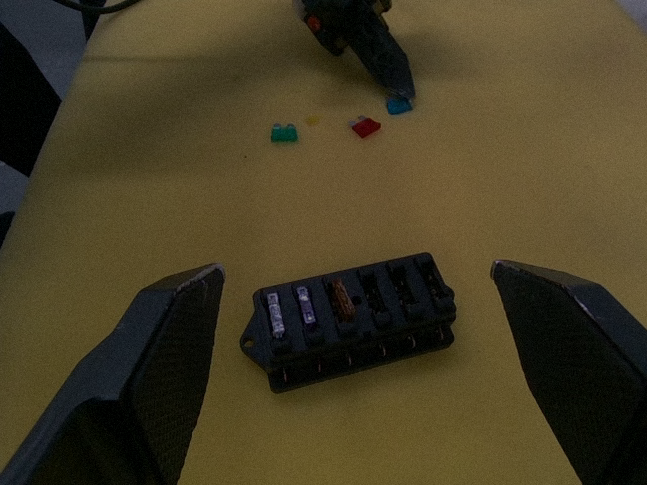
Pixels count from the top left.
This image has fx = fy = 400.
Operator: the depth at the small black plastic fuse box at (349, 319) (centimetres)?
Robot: 17.2 centimetres
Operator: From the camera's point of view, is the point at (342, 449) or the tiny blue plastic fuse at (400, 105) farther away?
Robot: the tiny blue plastic fuse at (400, 105)
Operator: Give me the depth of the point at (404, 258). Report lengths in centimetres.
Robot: 19.8 centimetres
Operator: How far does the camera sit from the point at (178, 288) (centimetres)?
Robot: 7.6 centimetres
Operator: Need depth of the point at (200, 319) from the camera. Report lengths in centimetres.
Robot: 8.6 centimetres
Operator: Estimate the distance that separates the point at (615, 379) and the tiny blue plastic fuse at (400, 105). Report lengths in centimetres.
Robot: 26.8 centimetres
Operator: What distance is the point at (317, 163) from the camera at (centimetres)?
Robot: 26.7 centimetres
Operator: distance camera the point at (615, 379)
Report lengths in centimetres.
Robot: 6.2 centimetres
